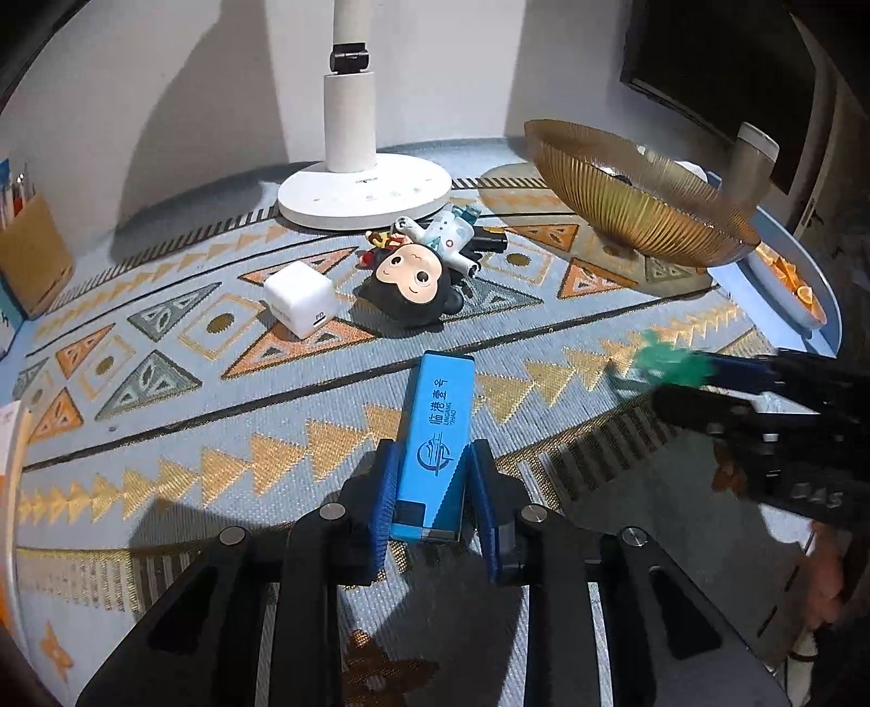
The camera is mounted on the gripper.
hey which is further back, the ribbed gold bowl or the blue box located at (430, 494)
The ribbed gold bowl.
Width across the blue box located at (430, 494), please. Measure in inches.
0.8 inches.
